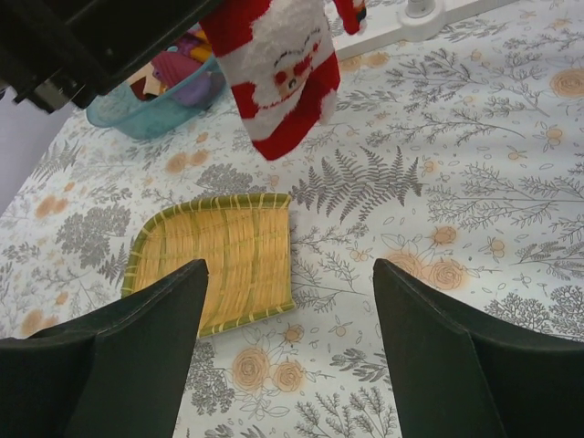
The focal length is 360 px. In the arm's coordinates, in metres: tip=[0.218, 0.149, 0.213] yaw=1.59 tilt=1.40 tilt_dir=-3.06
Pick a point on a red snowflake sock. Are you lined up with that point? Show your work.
Red snowflake sock: pixel (272, 45)
Spot straight below the gripper: (379, 351)
Gap right in the image ≈ 0.012 m, after correcting for the viewing angle (in raw pixels, the point is left of the landing spot)
Gap up in the image ≈ 0.081 m
Image right, in the arm's axes = (cos(yaw), sin(yaw)) = (cos(1.59), sin(1.59)) = (-0.019, 1.000)
Image up, in the arm's axes = (-sin(yaw), cos(yaw)) = (-1.000, -0.019)
Move = gap right × image right + gap up × image up = 0.012 × (-0.019, 1.000) + 0.081 × (-1.000, -0.019) = (-0.081, 0.010) m
New position = tip + move = (0.218, 0.149) + (-0.081, 0.010) = (0.137, 0.159) m
Length of the move = √((-0.081)² + 0.010²) = 0.082 m
Lined up (within 0.02 m)? 0.082 ≥ 0.02, so no
